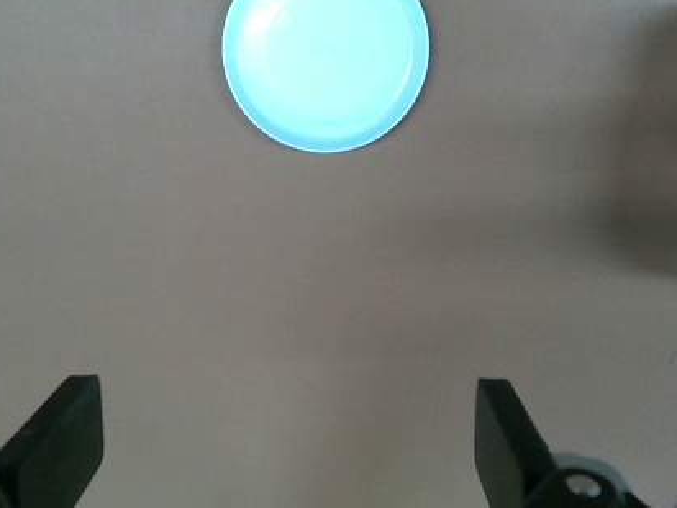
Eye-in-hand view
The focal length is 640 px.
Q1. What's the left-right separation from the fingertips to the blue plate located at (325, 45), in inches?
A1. 0.3 right

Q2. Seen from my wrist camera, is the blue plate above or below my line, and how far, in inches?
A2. 5.6 up

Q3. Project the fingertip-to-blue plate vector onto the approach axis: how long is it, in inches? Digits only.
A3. 16.7

